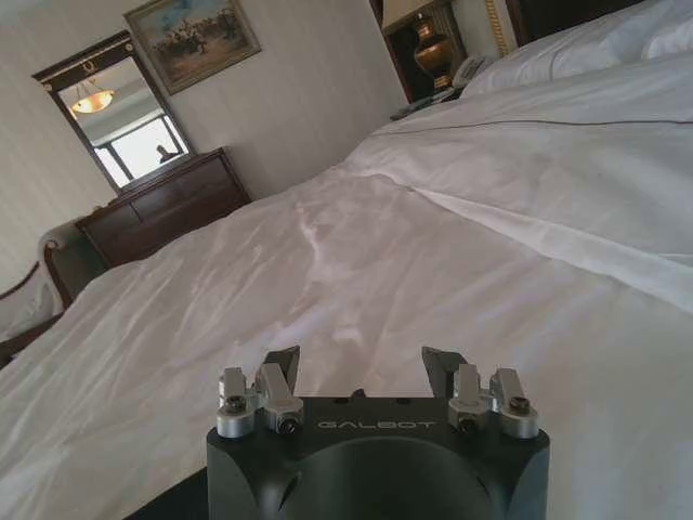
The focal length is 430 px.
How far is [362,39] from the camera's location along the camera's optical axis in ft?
11.222

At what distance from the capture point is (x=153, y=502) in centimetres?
34.9

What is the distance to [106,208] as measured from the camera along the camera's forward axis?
116.57 inches

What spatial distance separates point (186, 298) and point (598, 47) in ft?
3.986

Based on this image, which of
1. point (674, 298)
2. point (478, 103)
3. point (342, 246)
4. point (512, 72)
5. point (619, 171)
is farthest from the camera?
point (512, 72)

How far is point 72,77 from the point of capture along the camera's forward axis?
3070 millimetres

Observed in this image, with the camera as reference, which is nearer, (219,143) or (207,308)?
(207,308)

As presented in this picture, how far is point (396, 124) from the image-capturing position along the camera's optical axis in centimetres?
147.7

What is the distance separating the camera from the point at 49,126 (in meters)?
3.149

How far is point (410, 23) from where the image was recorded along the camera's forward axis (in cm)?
237.8

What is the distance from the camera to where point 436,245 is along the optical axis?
0.568 meters

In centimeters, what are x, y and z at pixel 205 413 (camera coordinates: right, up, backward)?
(-15.4, -16.8, -47.7)

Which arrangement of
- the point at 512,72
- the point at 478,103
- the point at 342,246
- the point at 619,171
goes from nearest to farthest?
the point at 619,171 → the point at 342,246 → the point at 478,103 → the point at 512,72

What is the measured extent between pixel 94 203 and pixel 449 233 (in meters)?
3.513

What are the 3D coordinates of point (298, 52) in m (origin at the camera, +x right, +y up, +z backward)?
(-0.346, 1.684, -3.359)

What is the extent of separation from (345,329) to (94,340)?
26.37 inches

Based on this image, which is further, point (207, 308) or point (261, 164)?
point (261, 164)

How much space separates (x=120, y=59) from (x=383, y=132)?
2.655 meters

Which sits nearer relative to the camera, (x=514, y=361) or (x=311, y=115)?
(x=514, y=361)

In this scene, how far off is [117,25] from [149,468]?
3.579m

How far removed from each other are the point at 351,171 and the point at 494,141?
776 millimetres

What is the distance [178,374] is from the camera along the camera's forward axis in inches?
22.88

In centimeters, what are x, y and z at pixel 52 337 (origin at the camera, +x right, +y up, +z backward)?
(-75.9, -19.3, -110.5)
